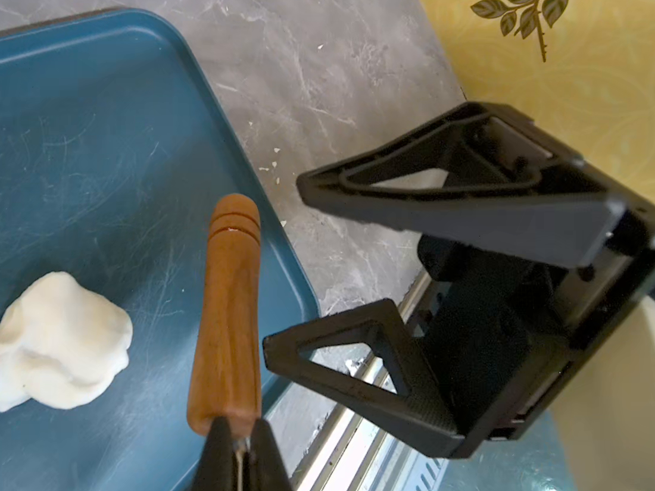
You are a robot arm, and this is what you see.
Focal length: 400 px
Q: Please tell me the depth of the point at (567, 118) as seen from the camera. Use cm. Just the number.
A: 64.3
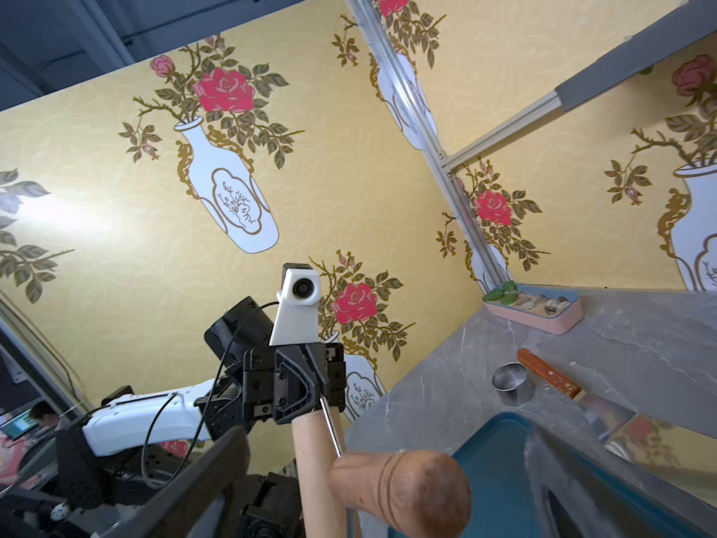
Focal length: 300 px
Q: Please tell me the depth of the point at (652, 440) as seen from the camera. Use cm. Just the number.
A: 34.5
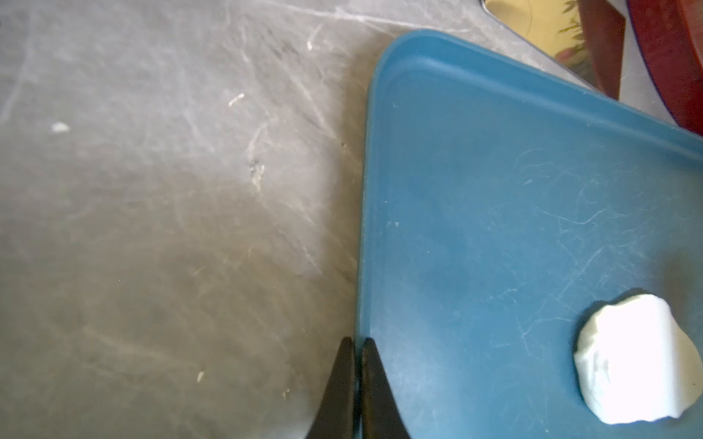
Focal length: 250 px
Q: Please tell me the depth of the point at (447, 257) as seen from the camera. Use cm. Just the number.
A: 12.2
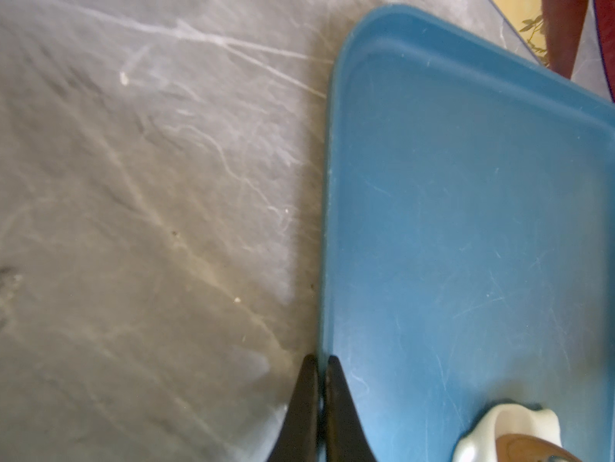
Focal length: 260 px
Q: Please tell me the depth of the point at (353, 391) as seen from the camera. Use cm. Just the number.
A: 10.5
